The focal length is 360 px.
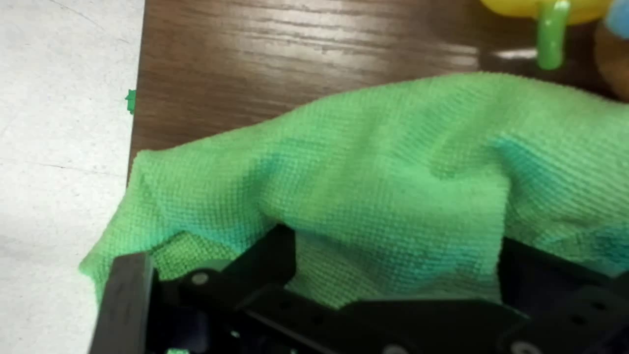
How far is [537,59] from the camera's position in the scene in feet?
0.459

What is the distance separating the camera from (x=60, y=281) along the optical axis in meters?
1.019

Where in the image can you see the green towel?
(393, 162)

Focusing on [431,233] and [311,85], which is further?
[311,85]

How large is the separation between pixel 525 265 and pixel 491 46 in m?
0.088

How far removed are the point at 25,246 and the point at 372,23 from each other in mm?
1241

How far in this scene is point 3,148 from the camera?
1002 millimetres

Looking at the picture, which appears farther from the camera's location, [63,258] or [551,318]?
[63,258]

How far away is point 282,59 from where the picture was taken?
0.518 ft

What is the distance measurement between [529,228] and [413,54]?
81 millimetres

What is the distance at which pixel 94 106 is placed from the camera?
0.957 metres

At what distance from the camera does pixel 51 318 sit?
1035 millimetres

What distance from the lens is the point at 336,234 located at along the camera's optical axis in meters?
0.116

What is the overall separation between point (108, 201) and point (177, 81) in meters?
0.962

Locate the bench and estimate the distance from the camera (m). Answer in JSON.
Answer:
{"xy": [236, 64], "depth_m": 0.160}

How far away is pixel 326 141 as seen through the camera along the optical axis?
0.129m

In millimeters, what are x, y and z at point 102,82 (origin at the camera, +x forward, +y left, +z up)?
(948, 562, 253)

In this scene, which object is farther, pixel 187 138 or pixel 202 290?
pixel 187 138

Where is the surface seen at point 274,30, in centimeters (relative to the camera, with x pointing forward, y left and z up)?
(15.7, 1.8, 6.5)
